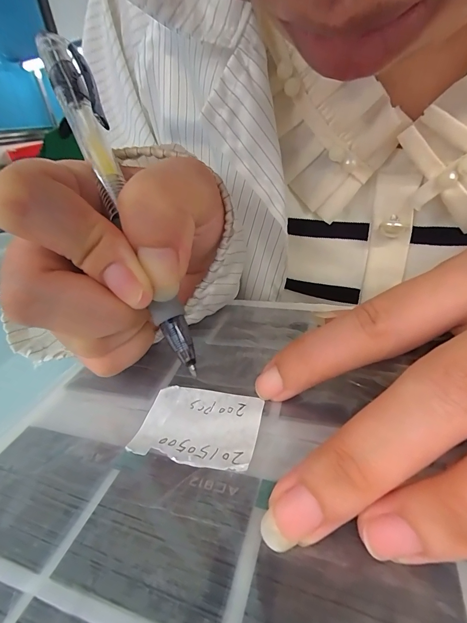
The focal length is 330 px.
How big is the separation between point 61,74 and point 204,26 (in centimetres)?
6.9

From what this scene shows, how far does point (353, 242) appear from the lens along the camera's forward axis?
0.633 feet

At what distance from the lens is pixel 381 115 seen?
15.3 cm

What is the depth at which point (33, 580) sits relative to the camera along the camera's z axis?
78 mm

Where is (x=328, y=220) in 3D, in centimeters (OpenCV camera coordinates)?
(5.4, -5.1, 18.6)

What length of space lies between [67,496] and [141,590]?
0.118 feet

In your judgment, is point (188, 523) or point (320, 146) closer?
point (188, 523)

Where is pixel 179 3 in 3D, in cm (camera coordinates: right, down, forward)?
(-2.3, -13.5, 14.3)

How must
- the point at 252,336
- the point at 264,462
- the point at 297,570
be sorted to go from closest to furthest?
the point at 297,570 → the point at 264,462 → the point at 252,336

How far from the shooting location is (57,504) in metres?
0.09

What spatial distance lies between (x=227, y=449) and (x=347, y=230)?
14.5 centimetres

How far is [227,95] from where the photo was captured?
151mm

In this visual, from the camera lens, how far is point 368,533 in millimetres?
71

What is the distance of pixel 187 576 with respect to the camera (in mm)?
74

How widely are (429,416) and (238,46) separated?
164 millimetres

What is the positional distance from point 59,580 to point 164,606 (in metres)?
0.03

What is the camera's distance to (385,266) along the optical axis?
18.5cm

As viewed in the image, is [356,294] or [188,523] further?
[356,294]

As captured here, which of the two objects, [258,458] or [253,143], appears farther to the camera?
[253,143]

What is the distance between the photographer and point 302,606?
2.62 inches

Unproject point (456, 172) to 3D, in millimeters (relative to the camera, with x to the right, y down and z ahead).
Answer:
(100, -62, 147)

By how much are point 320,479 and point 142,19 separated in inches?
9.33

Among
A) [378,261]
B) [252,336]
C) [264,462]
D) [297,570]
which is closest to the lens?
[297,570]
